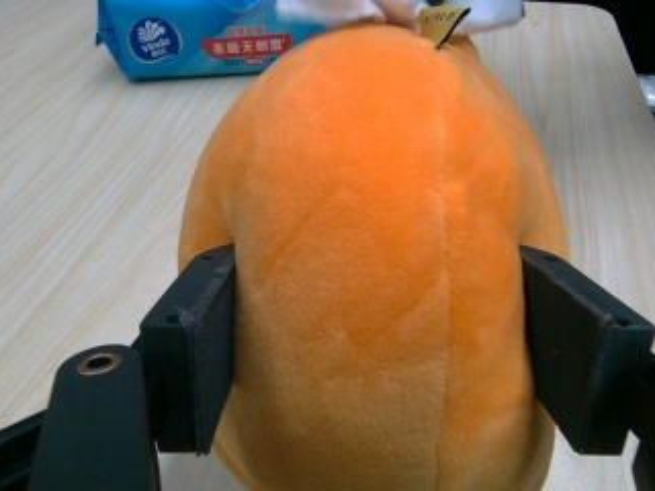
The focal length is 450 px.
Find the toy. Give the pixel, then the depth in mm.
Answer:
(381,205), 73 mm

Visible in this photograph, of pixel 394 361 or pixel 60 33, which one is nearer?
pixel 394 361

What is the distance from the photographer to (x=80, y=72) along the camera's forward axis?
33.9 centimetres

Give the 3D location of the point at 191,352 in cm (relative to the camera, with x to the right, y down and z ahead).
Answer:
(-2.0, 1.6, 6.4)

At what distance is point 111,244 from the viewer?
220 mm

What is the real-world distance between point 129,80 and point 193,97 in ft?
0.192

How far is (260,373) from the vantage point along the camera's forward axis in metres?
0.078

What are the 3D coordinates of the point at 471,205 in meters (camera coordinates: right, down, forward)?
(0.025, -0.007, 0.076)

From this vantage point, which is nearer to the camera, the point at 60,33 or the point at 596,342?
the point at 596,342

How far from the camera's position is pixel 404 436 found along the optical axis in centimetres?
6.9

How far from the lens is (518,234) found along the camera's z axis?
3.47 inches

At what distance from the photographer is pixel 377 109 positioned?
0.262 ft

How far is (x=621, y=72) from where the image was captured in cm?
31.0

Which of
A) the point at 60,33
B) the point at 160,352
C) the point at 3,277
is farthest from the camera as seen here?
the point at 60,33

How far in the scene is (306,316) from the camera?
2.93 inches

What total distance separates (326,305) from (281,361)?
0.013m

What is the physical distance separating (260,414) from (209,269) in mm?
27

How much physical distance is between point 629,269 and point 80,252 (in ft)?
0.847
